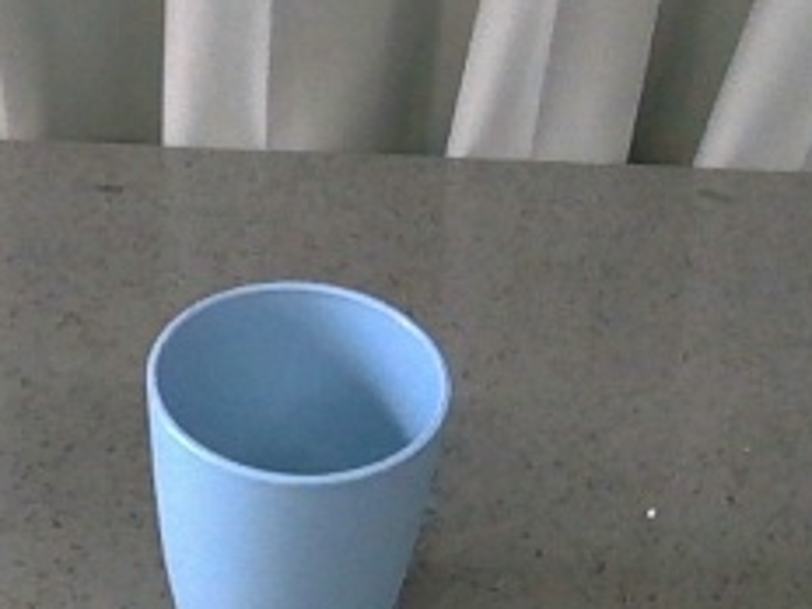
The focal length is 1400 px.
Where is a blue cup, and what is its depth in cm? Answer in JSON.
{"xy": [295, 393], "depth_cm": 40.9}
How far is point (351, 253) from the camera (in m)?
0.600
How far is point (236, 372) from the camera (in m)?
0.400
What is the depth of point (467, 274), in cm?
58.9
